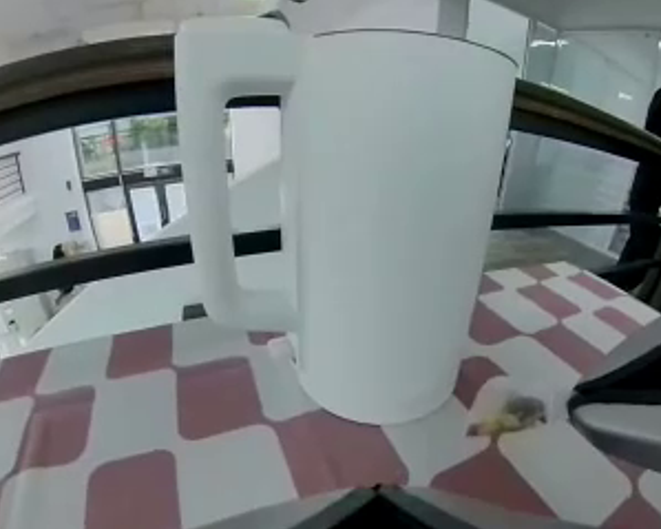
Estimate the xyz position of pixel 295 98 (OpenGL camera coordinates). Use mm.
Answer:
(-19, 84, -165)

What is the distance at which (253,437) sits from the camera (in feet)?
0.697

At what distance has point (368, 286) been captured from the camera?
0.186m

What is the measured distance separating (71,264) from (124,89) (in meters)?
0.210

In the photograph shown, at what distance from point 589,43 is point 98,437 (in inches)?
184.54

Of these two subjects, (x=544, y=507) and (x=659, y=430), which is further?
(x=544, y=507)

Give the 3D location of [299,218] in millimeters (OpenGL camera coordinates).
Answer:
(-18, 26, -191)

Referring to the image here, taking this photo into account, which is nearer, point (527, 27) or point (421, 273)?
point (421, 273)

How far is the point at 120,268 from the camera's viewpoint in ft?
1.253

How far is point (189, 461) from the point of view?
0.631ft

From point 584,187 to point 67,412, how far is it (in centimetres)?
436.9

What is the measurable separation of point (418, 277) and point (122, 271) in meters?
0.365

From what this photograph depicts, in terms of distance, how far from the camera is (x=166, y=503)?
163 mm

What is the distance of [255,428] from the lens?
0.720ft

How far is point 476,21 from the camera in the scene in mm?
2973

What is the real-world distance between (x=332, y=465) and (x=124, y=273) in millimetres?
342

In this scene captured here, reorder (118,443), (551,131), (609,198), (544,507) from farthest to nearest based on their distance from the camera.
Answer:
(609,198)
(551,131)
(118,443)
(544,507)

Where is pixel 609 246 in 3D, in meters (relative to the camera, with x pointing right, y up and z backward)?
(2.996, 0.293, -2.954)

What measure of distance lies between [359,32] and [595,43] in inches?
175.06

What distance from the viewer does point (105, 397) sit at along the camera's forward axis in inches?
9.57

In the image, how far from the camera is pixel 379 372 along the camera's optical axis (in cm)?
20.3

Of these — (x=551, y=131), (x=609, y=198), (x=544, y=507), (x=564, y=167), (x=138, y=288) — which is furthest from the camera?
(x=564, y=167)

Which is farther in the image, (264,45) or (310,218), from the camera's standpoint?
(310,218)
